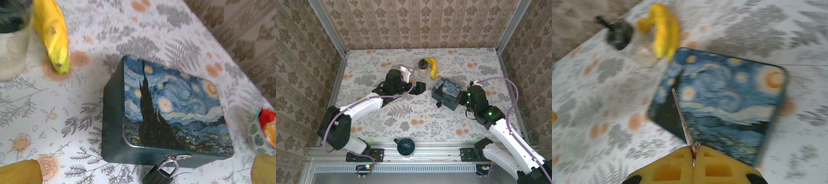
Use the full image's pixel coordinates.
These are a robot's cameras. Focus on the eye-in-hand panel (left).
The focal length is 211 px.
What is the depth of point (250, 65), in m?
0.64
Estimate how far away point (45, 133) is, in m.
0.26
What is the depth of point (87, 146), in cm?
27.4
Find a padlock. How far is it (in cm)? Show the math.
Position in the image: (159, 177)
Edge pixels: (154, 166), (171, 182)
Size in the image = √((171 - 154)² + (182 - 166)²) = 23 px
True size ≈ 3.0 cm
Depth = focal length · true size / size in the image = 211 · 3.0 / 23 = 27.5 cm
